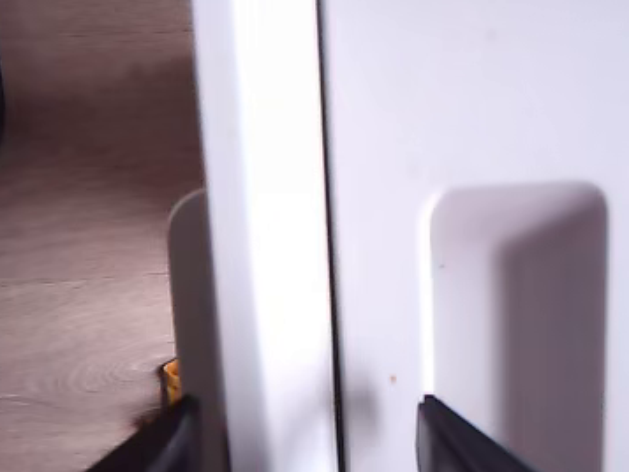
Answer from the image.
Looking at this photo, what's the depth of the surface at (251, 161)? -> 0.111 m
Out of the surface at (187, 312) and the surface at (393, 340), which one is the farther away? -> The surface at (187, 312)
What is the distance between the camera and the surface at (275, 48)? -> 0.115 m
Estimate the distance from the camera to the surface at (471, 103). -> 0.134 m
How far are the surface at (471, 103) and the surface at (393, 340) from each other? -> 0.043 m
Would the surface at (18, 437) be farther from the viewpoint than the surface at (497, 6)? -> Yes
